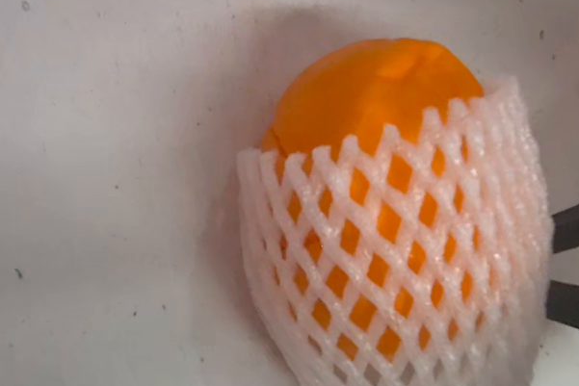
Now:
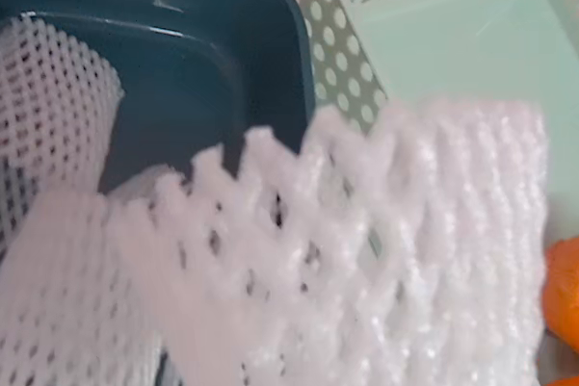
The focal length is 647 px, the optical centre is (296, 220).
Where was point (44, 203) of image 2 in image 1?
out of view
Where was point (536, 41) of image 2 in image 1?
out of view
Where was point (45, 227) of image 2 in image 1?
out of view
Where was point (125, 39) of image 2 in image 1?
out of view
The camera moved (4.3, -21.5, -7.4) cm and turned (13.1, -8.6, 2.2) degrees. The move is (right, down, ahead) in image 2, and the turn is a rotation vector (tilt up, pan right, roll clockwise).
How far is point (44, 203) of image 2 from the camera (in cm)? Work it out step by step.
Match in image 1: out of view, so can't triangulate
Depth: about 22.3 cm
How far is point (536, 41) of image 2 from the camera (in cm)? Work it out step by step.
Match in image 1: out of view, so can't triangulate
Depth: about 46.9 cm
